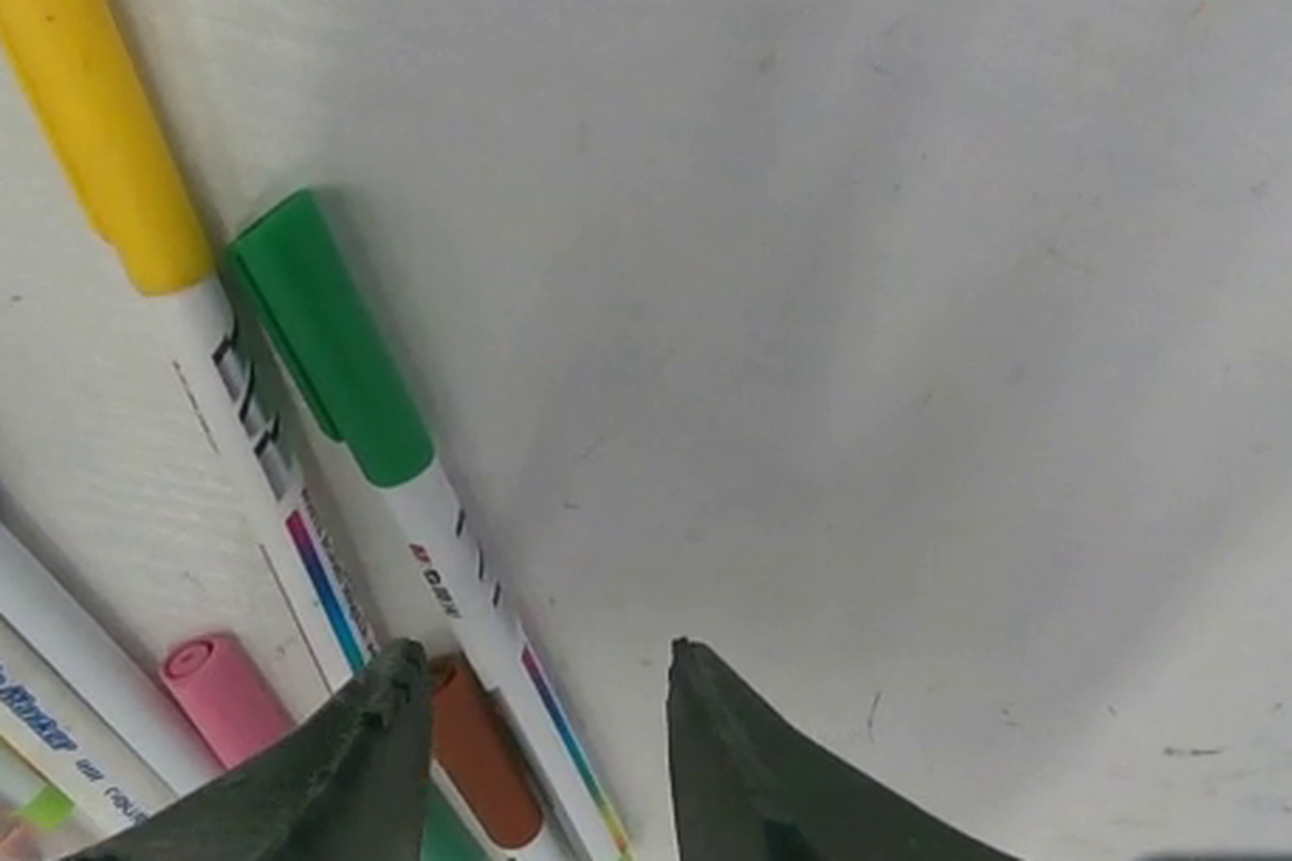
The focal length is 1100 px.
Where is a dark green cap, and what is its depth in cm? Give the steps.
Position in the image: (289, 269)
Opposite edges: (260, 219), (388, 486)
Size in the image = sqrt((388 - 260)^2 + (486 - 219)^2) = 296 px
True size ≈ 4.0 cm
Depth = focal length * true size / size in the image = 1100 * 4.0 / 296 = 14.9 cm
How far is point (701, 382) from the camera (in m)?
0.16
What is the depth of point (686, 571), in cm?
18.0
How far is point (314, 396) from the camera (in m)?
0.15
